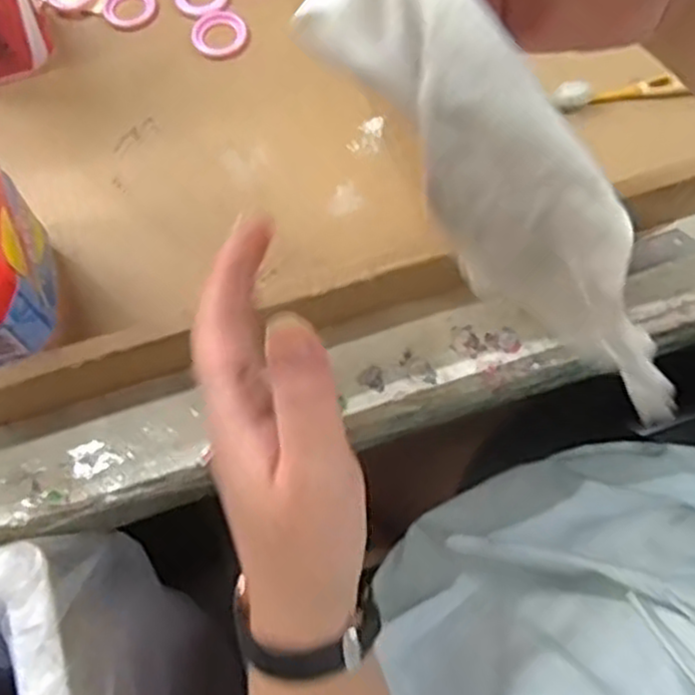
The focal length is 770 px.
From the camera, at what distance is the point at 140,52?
0.49 m

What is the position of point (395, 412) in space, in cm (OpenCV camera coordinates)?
(2.5, 3.4, 42.9)

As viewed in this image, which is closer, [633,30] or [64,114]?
[633,30]

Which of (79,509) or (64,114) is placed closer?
(79,509)

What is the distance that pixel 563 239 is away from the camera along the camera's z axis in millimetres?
254

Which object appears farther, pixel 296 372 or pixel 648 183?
pixel 648 183

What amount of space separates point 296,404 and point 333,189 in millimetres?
244

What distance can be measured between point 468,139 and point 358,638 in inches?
6.94

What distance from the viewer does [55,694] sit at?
359mm

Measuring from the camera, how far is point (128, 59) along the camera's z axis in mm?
493

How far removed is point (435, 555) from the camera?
1.710 feet

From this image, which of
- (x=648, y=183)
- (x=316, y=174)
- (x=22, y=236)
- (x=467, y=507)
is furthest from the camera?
(x=467, y=507)

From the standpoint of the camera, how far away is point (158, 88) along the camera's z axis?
1.594ft

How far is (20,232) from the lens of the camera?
14.89 inches

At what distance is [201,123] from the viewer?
479mm

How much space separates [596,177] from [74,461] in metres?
0.31

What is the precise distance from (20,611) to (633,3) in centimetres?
36.5

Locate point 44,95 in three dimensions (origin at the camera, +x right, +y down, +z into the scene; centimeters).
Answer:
(-20.2, -16.8, 48.2)

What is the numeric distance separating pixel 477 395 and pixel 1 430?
263 millimetres

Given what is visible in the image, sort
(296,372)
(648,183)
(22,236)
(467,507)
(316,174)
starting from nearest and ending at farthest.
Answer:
(296,372), (22,236), (648,183), (316,174), (467,507)

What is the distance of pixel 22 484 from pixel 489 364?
10.29 inches

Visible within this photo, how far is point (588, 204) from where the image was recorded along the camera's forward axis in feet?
0.80

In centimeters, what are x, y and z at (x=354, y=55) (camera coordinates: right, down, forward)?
(0.2, -9.2, 23.5)
